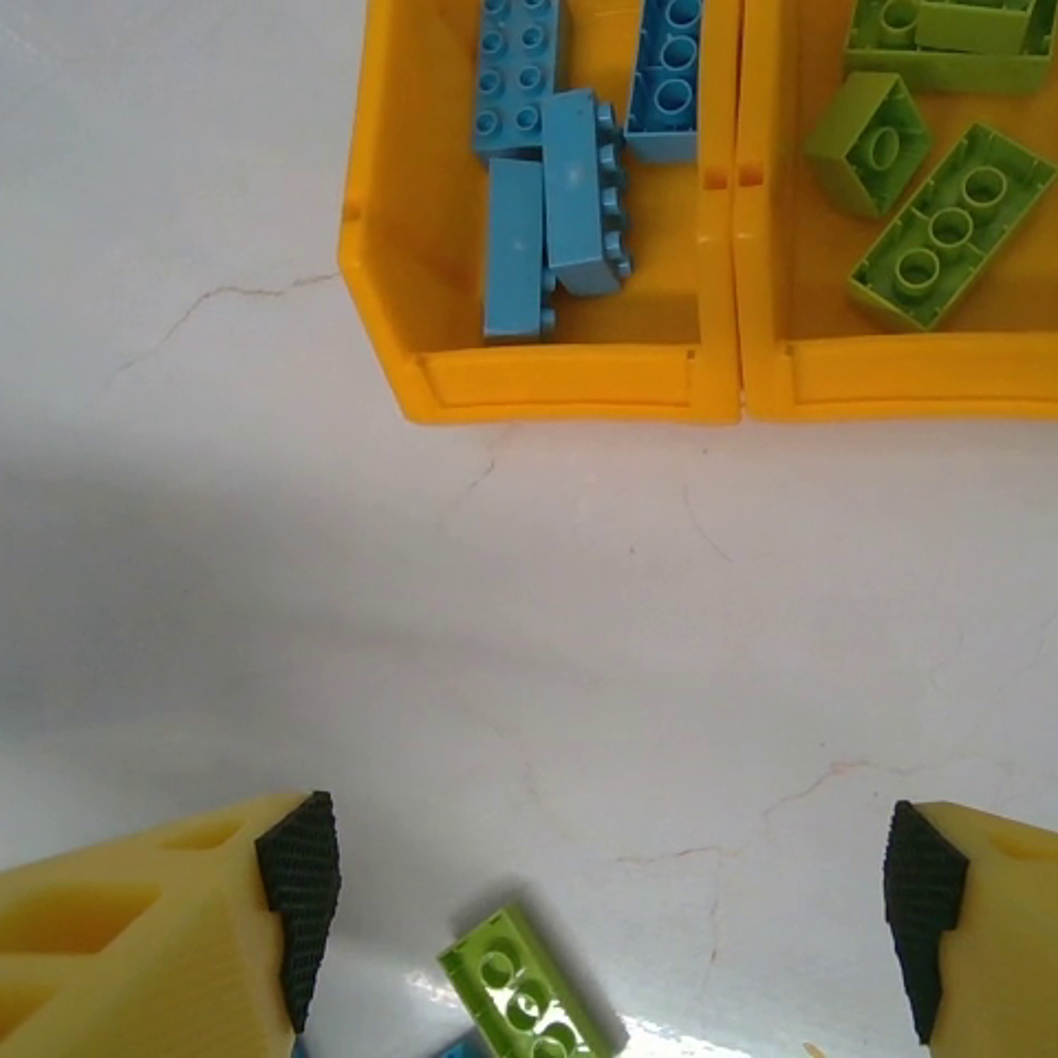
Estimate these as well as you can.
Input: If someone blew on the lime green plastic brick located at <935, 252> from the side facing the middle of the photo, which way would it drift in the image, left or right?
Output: Right
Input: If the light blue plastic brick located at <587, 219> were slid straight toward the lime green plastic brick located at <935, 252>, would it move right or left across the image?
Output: Right
